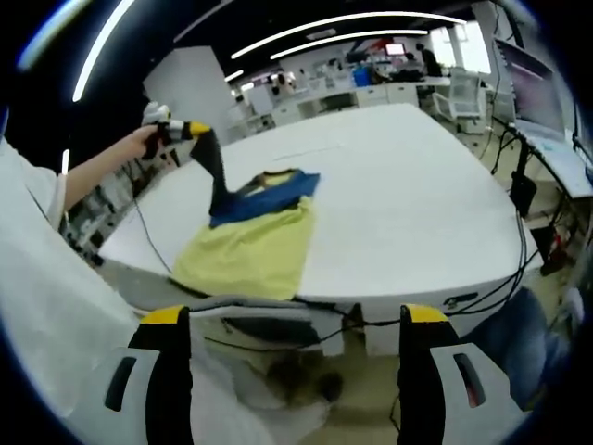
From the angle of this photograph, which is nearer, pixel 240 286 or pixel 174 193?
pixel 240 286

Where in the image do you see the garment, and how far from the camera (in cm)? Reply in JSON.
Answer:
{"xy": [250, 246], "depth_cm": 42.6}

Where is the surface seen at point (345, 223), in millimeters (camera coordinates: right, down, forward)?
(103, 2, 386)

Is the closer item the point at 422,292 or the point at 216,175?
the point at 422,292

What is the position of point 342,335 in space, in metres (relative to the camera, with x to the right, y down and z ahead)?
(0.128, 0.295, 0.446)

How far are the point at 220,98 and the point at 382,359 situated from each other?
13.173 feet

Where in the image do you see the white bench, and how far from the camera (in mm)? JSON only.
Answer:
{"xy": [408, 185], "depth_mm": 398}

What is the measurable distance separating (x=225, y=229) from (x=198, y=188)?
53.2 centimetres

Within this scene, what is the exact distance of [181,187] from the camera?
42.68 inches

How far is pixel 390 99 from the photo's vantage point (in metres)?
1.861

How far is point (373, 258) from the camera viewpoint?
0.303 meters

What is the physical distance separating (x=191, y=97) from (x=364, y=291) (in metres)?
3.668

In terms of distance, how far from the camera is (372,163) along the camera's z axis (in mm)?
520

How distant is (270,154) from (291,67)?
6550 mm

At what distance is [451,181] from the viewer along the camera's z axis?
35.2 cm

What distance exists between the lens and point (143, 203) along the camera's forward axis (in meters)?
1.364

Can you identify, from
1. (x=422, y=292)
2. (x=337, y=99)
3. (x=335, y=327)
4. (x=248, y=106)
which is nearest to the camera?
(x=422, y=292)

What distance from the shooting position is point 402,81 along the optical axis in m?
1.774

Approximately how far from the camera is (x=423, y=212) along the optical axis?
1.072 feet
